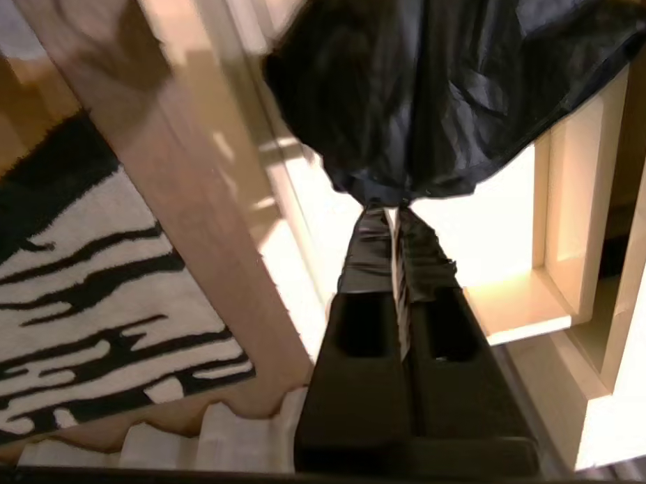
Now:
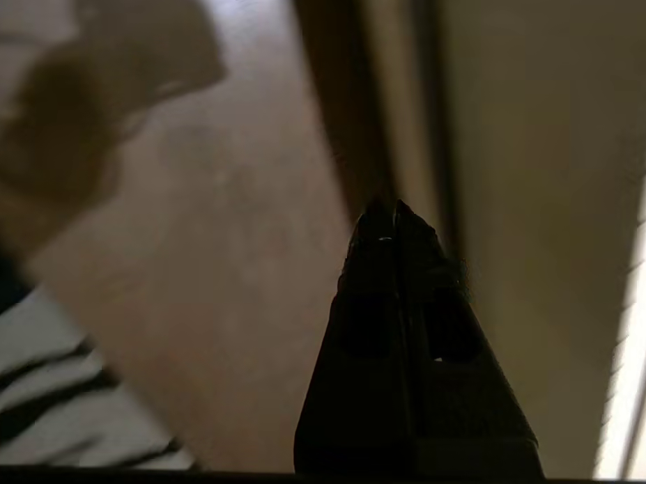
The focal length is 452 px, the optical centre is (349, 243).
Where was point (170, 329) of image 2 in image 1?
[232, 220]
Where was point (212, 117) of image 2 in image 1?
hidden
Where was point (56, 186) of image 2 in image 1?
[144, 71]
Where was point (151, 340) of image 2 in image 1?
[215, 229]
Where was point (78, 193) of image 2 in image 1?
[162, 79]
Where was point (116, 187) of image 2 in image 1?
hidden
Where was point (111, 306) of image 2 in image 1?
[183, 192]
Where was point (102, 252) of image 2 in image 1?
[179, 138]
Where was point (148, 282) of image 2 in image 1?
[216, 172]
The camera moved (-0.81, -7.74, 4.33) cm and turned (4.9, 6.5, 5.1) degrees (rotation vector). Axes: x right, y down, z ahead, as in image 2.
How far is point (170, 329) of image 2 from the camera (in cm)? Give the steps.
In image 1: (232, 220)
Lens distortion: small
Without the rotation = (232, 220) rotated by (-4.9, -6.5, -5.1) degrees = (175, 272)
Disparity in y = 272 - 329 = -57 px
Pixels from centre = 272 - 243 = 29 px
Depth = (focal length * move down - pixels from centre * move ahead) / disparity = (452 * (-7.74) - 29 * 4.33) / (-57) = (-3498.48 - 125.57) / (-57) = -3624.05 / (-57) = 63.6 cm
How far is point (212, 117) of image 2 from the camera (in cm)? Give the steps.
In image 1: hidden, so can't triangulate
Depth by eye ≈ 50.4 cm
